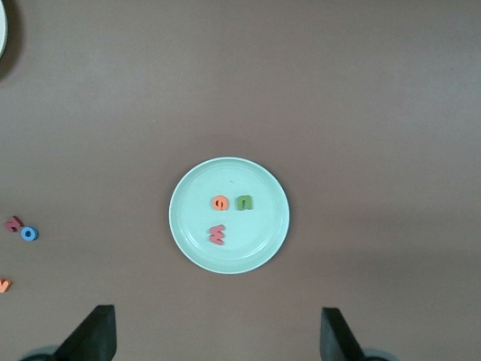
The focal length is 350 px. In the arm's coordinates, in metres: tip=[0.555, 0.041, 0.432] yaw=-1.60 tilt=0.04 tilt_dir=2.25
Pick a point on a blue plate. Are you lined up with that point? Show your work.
Blue plate: at (255, 218)
Going straight down, the gripper lands at: (243, 187)
Gap right in the picture: about 0.021 m
Gap up in the picture: about -0.053 m
Picture right, in the arm's axes = (cos(yaw), sin(yaw)) = (cos(-1.60), sin(-1.60)) = (-0.029, -1.000)
Picture up, in the arm's axes = (-sin(yaw), cos(yaw)) = (1.000, -0.029)
Move = gap right * picture right + gap up * picture up = 0.021 * (-0.029, -1.000) + (-0.053) * (1.000, -0.029) = (-0.054, -0.019) m
Goal = tip + move = (0.555, 0.041) + (-0.054, -0.019) = (0.501, 0.022) m
Length of the move = sqrt((-0.054)^2 + (-0.019)^2) = 0.057 m
Lined up (within 0.02 m)? 0.057 >= 0.02, so no
